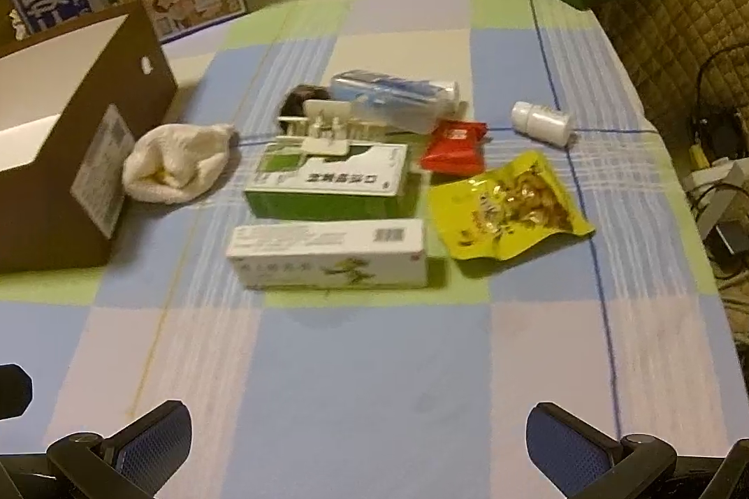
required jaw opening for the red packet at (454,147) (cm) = 4.3
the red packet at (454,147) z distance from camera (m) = 0.382
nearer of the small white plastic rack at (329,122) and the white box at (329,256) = white box
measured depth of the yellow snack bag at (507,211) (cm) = 34.6
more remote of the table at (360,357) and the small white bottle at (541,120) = small white bottle
